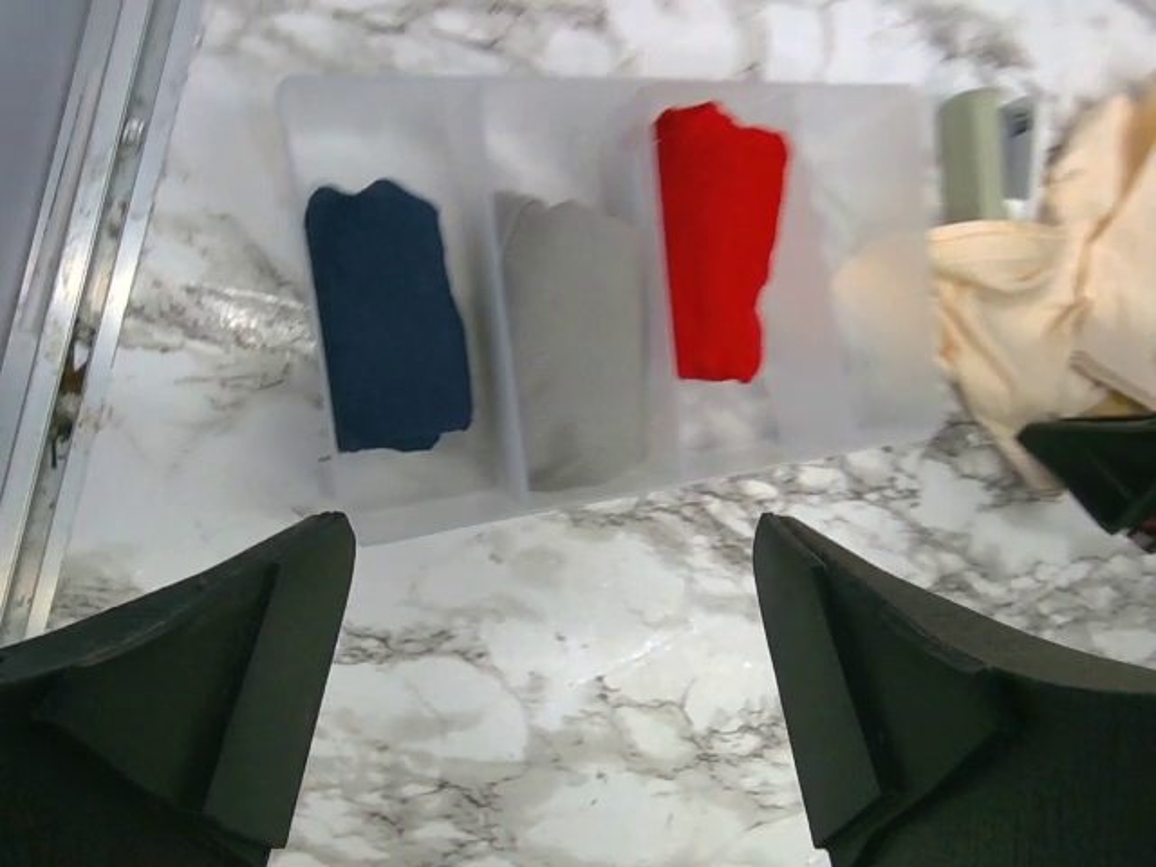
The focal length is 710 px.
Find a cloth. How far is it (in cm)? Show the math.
Pixel: (387, 311)
Endpoints: (371, 185), (409, 451)
Apparent size = √((409 - 371)² + (451 - 185)²) = 269 px
Real size ≈ 10.8 cm
Distance = focal length × real size / apparent size = 710 × 10.8 / 269 = 28.5 cm
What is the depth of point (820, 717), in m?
0.109
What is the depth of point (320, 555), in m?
0.129
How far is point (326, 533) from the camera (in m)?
0.132
